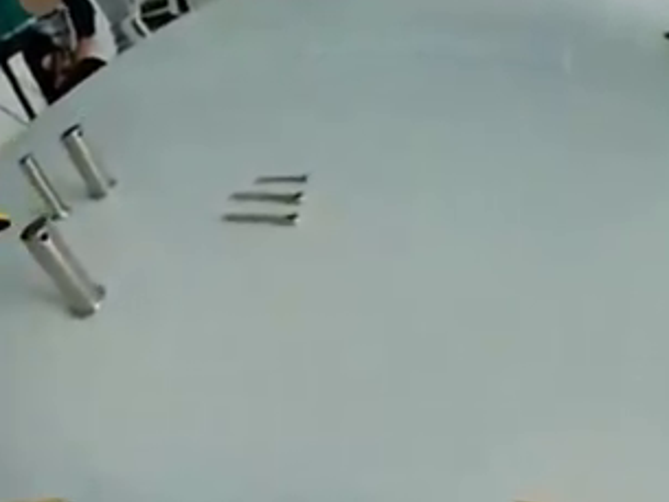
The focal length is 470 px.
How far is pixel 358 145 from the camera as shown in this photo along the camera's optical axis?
325 millimetres

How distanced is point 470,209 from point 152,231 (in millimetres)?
202

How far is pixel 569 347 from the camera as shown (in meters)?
0.180

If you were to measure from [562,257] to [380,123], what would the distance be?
0.178 metres

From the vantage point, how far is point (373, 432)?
16.9cm

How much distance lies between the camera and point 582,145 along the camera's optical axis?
28.4 centimetres

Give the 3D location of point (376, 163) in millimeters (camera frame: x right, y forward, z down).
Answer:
(28, 303, -58)

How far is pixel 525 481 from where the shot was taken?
0.143 meters

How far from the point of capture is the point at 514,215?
0.245 metres

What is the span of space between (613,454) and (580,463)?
0.58 inches

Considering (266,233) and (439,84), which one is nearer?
(266,233)

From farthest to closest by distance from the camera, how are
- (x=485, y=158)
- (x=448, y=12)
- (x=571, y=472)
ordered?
(x=448, y=12) → (x=485, y=158) → (x=571, y=472)

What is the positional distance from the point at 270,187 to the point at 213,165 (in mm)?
68

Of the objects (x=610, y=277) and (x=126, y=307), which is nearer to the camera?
(x=610, y=277)

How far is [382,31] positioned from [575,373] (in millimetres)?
470

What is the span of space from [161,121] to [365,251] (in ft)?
1.009

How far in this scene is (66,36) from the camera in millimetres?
1903

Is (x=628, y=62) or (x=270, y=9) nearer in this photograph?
(x=628, y=62)

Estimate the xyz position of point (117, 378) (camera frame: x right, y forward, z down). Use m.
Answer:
(-0.108, 0.208, 0.062)

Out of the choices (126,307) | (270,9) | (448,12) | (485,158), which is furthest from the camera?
(270,9)

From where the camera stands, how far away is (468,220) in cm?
24.8

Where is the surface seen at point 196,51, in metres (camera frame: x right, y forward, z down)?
(-0.193, 0.625, -0.301)

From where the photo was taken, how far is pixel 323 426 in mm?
174
